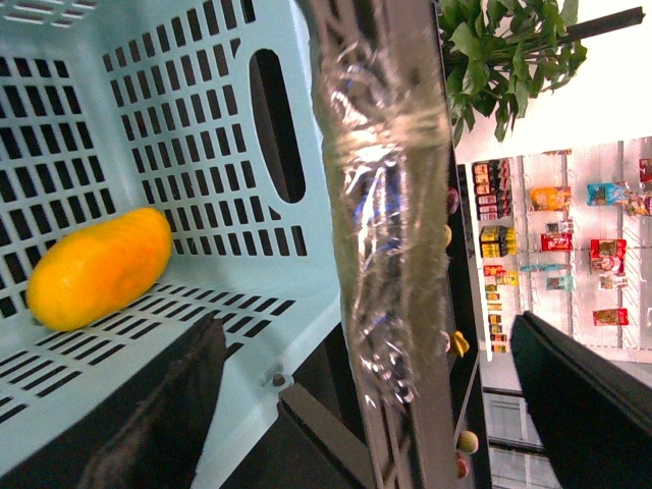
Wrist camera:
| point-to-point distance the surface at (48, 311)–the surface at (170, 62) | 200 millimetres |
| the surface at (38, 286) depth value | 265 millimetres |
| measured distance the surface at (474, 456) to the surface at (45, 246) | 340 millimetres |
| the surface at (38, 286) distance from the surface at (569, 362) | 301 millimetres |
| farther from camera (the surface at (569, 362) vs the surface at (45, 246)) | The surface at (45, 246) |
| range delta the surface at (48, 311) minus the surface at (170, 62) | -42 millimetres |
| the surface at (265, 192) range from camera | 320 millimetres |
